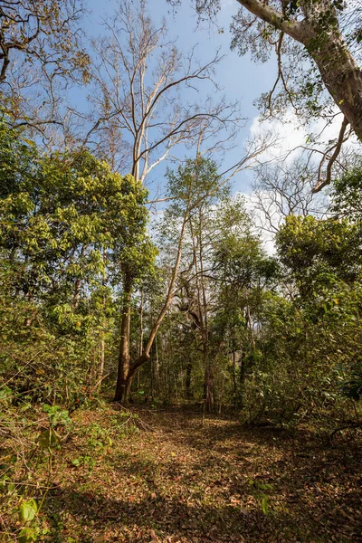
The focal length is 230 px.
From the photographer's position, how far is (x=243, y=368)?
31.8ft

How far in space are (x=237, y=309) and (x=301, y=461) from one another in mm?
5274

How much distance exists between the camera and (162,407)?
1023cm

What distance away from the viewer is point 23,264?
467 centimetres

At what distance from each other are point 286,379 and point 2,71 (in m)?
8.87

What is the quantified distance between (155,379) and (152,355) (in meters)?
1.33

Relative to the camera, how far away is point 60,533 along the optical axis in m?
2.57

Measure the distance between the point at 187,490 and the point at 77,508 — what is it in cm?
156

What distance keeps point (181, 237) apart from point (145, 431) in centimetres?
590

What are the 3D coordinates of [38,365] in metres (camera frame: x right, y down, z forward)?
(-2.38, 1.57, 3.81)

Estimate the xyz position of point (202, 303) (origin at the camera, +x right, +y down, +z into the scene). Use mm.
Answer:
(937, 1416, 10039)

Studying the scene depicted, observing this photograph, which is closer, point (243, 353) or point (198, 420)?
point (198, 420)

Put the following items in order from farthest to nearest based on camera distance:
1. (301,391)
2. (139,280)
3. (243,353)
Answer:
(243,353)
(139,280)
(301,391)

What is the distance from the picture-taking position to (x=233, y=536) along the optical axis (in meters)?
2.61

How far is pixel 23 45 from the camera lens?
14.5ft

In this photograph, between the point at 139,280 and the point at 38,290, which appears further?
the point at 139,280

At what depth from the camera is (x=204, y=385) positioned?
9.62 meters

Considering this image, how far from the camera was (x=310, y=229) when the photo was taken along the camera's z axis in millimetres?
9031

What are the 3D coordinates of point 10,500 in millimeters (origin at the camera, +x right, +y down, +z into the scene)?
(-1654, 2225, 2209)

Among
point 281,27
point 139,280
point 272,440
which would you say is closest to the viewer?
point 281,27

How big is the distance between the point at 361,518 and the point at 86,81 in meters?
8.73

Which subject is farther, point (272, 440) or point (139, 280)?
point (139, 280)

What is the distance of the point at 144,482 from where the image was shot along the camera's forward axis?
11.9 ft
